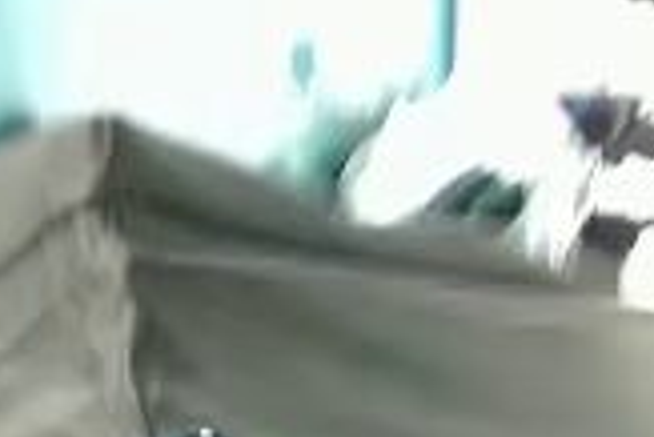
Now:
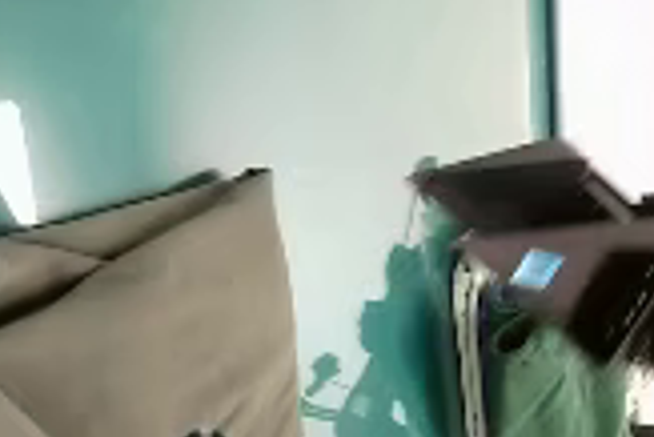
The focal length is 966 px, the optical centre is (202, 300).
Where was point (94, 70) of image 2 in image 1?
out of view
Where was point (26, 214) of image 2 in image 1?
out of view
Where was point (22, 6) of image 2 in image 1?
out of view
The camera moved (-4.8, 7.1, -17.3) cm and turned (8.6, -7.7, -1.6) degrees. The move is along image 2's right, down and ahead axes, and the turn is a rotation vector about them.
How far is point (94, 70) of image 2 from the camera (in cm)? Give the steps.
Match in image 1: out of view, so can't triangulate
Estimated depth ≈ 49.6 cm
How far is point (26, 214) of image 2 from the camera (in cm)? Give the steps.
Match in image 1: out of view, so can't triangulate
Estimated depth ≈ 46.3 cm
